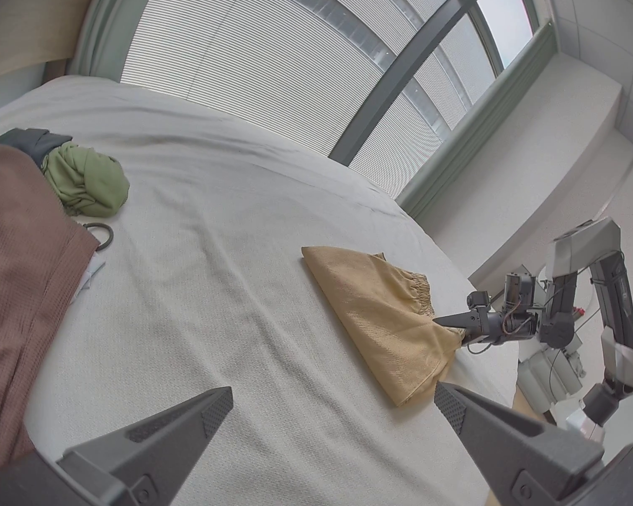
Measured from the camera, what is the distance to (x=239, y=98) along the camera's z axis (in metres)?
0.997

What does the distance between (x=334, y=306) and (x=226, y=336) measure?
0.139 metres

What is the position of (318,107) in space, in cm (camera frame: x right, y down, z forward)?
(0.5, -90.1, 121.9)

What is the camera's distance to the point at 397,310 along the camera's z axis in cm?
25.5

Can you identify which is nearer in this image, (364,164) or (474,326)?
(474,326)

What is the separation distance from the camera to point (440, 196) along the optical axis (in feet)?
6.248

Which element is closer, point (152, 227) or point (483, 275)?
point (152, 227)

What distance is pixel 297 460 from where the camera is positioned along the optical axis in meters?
0.119

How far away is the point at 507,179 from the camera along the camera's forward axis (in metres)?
1.480

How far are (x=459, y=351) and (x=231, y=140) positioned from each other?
78.6 cm

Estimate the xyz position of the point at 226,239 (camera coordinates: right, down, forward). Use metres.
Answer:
(-0.116, -0.019, 0.272)

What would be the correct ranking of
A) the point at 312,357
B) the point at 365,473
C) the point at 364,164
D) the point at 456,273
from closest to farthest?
the point at 365,473 < the point at 312,357 < the point at 456,273 < the point at 364,164

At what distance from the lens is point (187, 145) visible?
40.9 cm

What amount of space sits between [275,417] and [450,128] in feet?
7.179

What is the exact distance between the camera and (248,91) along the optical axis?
0.989 m

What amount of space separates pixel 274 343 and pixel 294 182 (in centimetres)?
46.7

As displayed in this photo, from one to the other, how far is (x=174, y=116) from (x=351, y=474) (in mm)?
835

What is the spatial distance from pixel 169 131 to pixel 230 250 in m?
0.392

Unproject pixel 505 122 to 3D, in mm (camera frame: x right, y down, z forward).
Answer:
(1744, -1314, 1474)

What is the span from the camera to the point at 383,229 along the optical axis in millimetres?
703

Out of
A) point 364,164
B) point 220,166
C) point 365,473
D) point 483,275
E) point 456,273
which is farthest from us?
point 483,275

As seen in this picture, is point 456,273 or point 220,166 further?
point 456,273

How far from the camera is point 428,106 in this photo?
1352 mm
